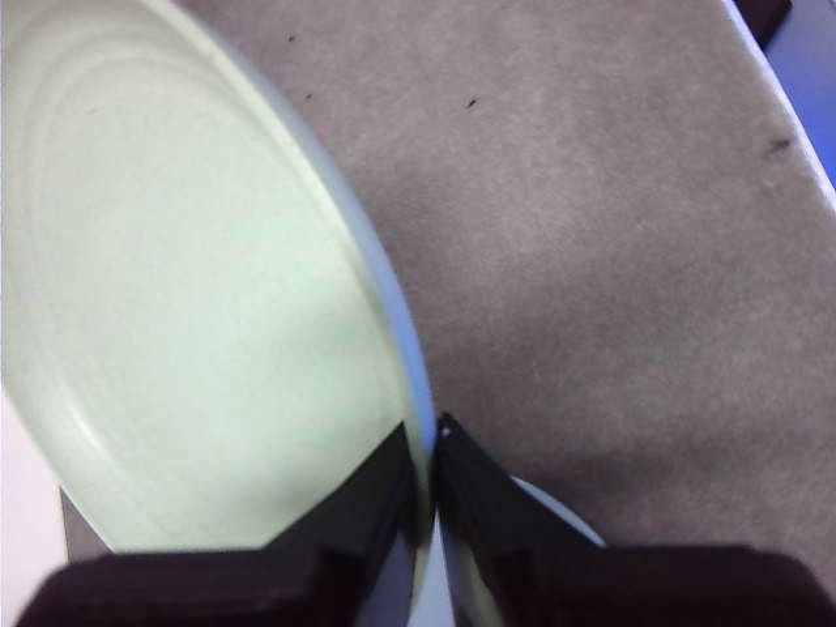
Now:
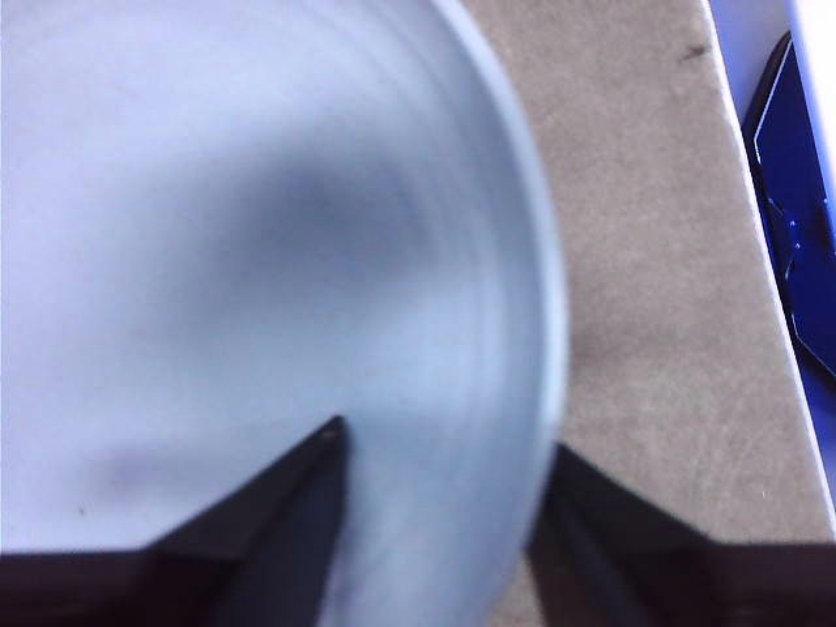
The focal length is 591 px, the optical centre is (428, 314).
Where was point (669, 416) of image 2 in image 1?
[821, 536]
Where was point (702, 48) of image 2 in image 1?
[786, 141]
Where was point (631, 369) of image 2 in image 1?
[767, 482]
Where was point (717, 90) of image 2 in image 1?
[811, 179]
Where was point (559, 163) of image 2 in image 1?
[654, 269]
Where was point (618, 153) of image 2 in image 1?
[715, 252]
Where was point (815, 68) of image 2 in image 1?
out of view
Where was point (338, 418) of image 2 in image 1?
on the gripper
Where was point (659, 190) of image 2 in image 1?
[765, 285]
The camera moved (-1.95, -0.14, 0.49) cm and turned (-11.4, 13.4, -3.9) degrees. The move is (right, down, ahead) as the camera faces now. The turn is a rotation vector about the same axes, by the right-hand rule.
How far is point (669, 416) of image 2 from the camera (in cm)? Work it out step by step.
In image 1: (821, 536)
Lens distortion: small
With the camera's turn undone = (821, 536) rotated by (11.4, -13.4, 3.9) degrees = (622, 411)
Disparity in x = 622 − 669 = -47 px
Pixels from centre = 622 − 428 = 194 px
Depth = (focal length × move right − pixels from centre × move ahead) ÷ disparity = (591 × (-1.95) − 194 × 0.49) ÷ (-47) = (-1152.45 − 95.06) ÷ (-47) = -1247.51 ÷ (-47) = 26.5 cm
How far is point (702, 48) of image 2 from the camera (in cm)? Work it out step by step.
In image 1: (786, 141)
Lens distortion: small
With the camera's turn undone = (786, 141) rotated by (11.4, -13.4, 3.9) degrees = (650, 51)
Disparity in x = 650 − 702 = -52 px
Pixels from centre = 650 − 428 = 222 px
Depth = (focal length × move right − pixels from centre × move ahead) ÷ disparity = (591 × (-1.95) − 222 × 0.49) ÷ (-52) = (-1152.45 − 108.78) ÷ (-52) = -1261.23 ÷ (-52) = 24.3 cm
